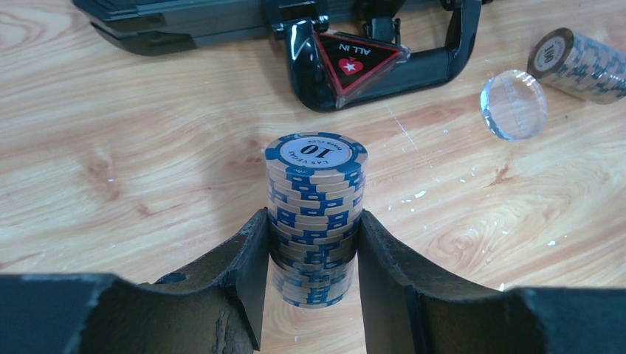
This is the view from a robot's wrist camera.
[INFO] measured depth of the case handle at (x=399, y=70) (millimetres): 213
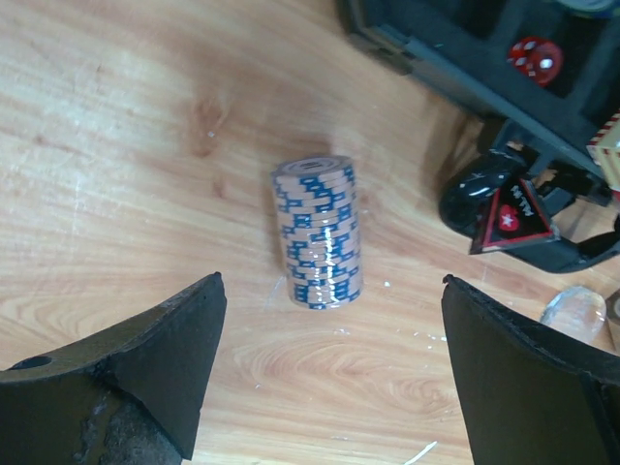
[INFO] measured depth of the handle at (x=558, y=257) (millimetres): 257
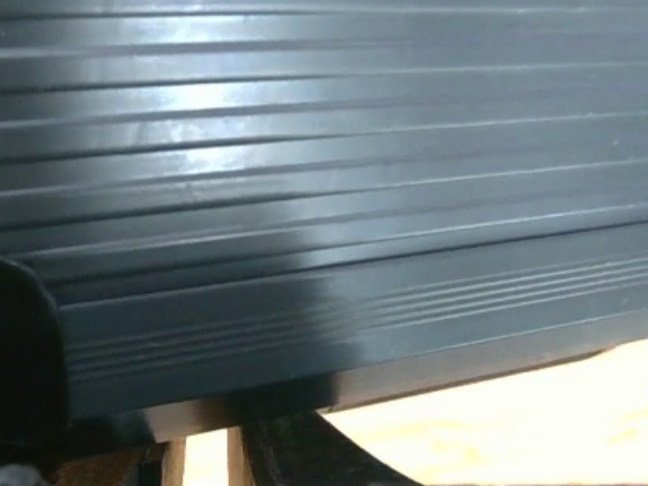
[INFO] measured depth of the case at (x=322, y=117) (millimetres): 94
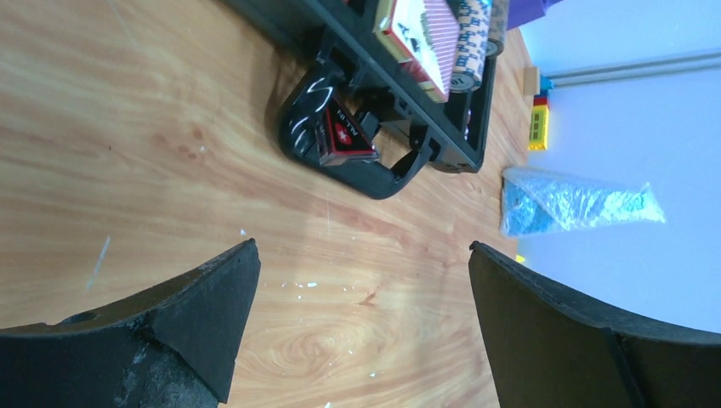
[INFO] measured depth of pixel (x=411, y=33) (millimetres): 229
